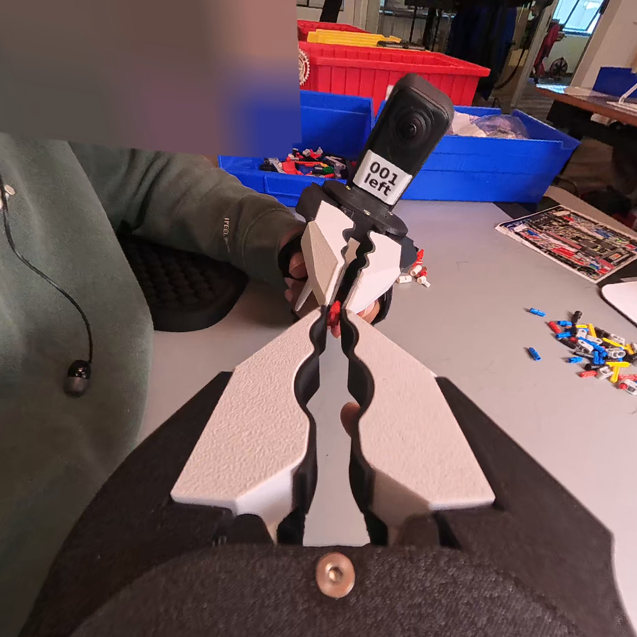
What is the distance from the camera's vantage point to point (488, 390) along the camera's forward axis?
28.4cm

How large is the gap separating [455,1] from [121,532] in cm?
388.4

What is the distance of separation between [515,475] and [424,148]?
0.774 feet

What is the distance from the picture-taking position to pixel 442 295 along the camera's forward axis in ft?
1.257

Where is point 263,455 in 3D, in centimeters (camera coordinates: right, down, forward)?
(-1.2, 3.0, 7.1)

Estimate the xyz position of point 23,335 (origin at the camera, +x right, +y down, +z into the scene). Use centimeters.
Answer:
(-16.1, 1.1, 19.2)

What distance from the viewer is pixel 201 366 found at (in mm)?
293

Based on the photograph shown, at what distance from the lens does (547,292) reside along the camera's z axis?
1.308ft

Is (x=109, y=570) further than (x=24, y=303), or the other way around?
(x=24, y=303)

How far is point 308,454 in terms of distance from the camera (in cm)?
7.1

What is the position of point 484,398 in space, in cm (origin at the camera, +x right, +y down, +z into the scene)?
(14.6, 7.1, 27.7)

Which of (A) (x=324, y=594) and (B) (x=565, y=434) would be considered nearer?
(A) (x=324, y=594)

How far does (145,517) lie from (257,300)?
31.0cm

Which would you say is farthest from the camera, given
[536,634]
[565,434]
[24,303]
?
[565,434]

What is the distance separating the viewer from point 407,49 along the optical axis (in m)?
0.924

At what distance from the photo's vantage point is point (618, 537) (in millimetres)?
198

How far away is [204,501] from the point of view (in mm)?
62

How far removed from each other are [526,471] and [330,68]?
85.1 cm

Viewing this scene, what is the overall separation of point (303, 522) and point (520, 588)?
18.5 cm

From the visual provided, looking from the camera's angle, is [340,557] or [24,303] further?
[24,303]

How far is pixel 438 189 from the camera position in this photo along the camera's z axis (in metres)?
0.564

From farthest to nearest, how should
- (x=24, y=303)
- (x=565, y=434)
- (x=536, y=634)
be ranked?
(x=565, y=434)
(x=24, y=303)
(x=536, y=634)

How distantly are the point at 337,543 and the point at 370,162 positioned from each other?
267mm
